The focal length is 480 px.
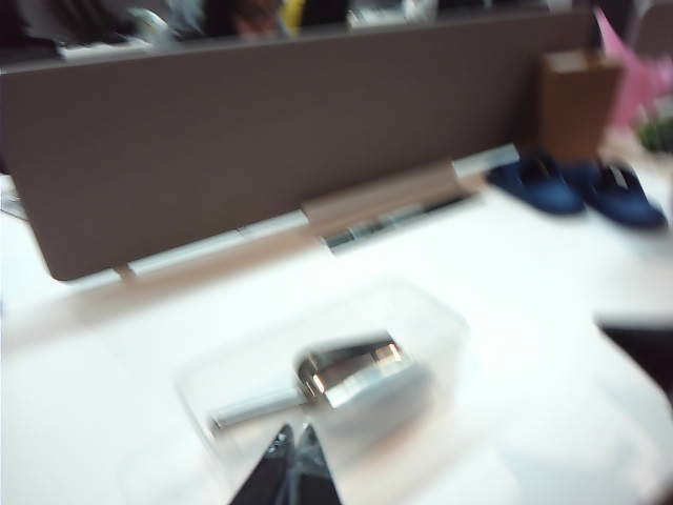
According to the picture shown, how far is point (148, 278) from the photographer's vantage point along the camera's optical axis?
80.1 centimetres

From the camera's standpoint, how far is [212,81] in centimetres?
70.3

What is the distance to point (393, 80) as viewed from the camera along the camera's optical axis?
855 millimetres

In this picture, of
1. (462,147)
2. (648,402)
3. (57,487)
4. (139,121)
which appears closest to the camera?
(57,487)

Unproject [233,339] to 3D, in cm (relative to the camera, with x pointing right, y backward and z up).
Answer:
(-15.5, -66.2, -11.8)

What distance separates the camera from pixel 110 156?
2.230 feet

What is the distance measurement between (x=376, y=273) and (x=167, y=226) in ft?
1.144

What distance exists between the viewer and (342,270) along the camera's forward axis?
2.650 feet

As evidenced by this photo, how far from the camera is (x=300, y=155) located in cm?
83.2

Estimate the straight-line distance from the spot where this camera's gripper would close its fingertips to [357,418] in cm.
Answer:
46.9

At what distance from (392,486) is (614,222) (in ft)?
2.330

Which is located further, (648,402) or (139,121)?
(139,121)

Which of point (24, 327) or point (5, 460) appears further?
point (24, 327)

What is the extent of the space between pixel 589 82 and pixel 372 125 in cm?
46.0

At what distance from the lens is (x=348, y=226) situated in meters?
0.921

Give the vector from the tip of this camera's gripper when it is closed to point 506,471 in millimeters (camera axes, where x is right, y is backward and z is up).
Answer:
(169, -383, -179)

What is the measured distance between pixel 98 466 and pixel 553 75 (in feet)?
3.299

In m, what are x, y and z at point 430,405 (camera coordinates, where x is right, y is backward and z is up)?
(0.098, -0.553, -0.175)

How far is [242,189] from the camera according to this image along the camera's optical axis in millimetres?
806

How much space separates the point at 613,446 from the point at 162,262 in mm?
718

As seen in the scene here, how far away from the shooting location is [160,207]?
2.460ft

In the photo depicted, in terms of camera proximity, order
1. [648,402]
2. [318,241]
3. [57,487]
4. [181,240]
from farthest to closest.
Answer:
[318,241] → [181,240] → [648,402] → [57,487]

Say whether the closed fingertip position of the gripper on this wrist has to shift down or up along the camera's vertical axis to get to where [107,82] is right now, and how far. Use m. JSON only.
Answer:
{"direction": "up", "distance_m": 0.265}

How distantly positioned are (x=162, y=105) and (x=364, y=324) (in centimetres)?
42.5

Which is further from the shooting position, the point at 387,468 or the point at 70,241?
the point at 70,241

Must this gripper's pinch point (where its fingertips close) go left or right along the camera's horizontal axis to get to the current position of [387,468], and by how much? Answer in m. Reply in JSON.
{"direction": "right", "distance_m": 0.052}

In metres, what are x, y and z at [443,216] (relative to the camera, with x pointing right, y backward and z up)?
(0.198, -0.968, 0.077)
